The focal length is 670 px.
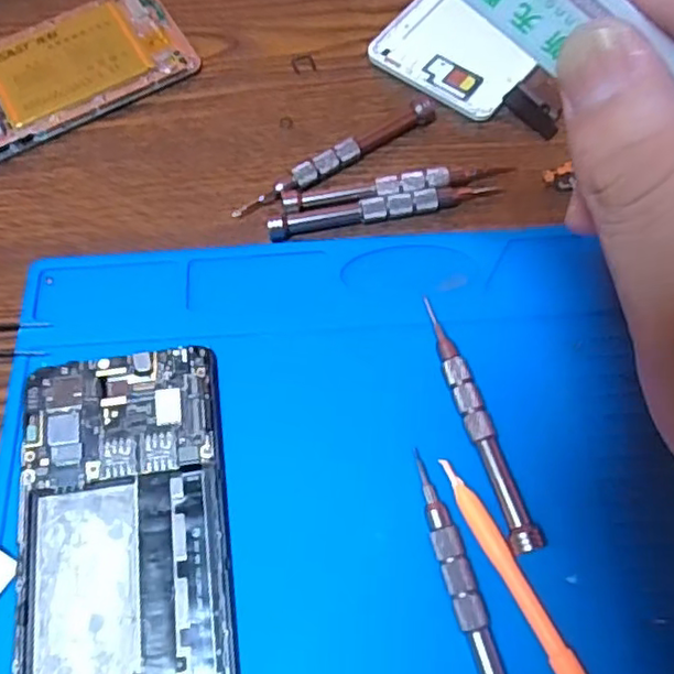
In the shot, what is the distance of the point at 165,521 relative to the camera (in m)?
0.239

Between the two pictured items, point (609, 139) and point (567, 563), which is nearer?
point (609, 139)

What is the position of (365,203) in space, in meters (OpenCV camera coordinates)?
(0.012, -0.058, 0.290)

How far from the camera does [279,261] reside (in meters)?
0.287

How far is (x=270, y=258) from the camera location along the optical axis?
287 millimetres

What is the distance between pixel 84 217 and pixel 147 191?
3.1cm

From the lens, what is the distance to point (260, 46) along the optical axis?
0.343m

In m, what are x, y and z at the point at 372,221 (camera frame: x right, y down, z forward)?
(0.015, -0.050, 0.290)

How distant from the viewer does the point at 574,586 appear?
0.230 meters

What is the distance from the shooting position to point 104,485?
9.62 inches

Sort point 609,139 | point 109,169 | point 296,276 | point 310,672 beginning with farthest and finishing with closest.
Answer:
1. point 109,169
2. point 296,276
3. point 310,672
4. point 609,139

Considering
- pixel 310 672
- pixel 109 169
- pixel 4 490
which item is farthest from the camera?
pixel 109 169

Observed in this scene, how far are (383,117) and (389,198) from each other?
5.2 centimetres

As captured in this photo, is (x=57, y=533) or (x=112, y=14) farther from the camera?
(x=112, y=14)

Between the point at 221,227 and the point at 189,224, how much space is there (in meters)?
0.015

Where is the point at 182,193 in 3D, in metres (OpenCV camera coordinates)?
(-0.071, -0.066, 0.306)

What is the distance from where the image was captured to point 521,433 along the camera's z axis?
0.251m

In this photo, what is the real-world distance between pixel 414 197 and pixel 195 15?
165 mm

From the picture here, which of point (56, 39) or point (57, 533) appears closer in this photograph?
point (57, 533)

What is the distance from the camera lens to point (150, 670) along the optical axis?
22.0cm

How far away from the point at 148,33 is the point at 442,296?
0.673 ft

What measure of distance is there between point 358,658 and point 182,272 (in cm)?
16.6

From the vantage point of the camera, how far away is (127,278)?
28.6cm
